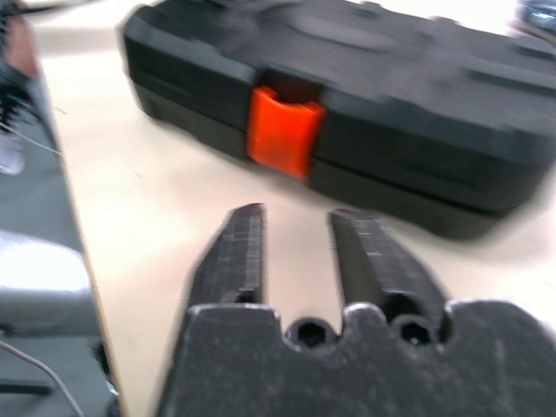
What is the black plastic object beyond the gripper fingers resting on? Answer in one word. Table
Along the viewing direction, how far away is the spot at (178, 46) (m)? approximately 0.173 m
What is the depth value of the spot at (267, 100) (m)? approximately 0.152 m
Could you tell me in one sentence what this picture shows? A dark gripper with two fingers points across a pale tabletop toward a black plastic case with an orange latch.
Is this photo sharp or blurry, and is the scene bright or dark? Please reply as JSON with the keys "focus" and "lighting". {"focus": "blurry", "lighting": "bright"}
In terms of depth, which comes first from the camera: the latch at (281, 130) or the spot at (185, 182)? the latch at (281, 130)
